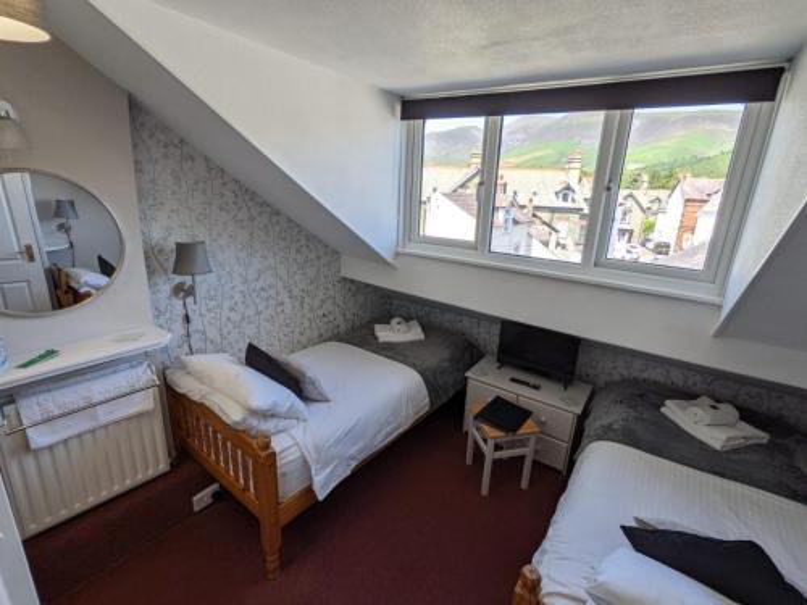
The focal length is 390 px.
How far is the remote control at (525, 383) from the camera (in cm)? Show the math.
Opposite edges: (509, 377), (541, 387)
Real span across the line of sight: about 23.1 cm
Apparent span = sqrt((541 - 509)^2 + (387 - 377)^2) = 34 px
Depth = focal length * real span / apparent span = 390 * 23.1 / 34 = 265.0 cm
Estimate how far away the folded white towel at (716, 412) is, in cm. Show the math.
Opposite edges: (690, 404), (739, 419)
Real span across the line of sight: about 26.8 cm
Apparent span = sqrt((739 - 690)^2 + (419 - 404)^2) = 51 px
Depth = focal length * real span / apparent span = 390 * 26.8 / 51 = 204.9 cm
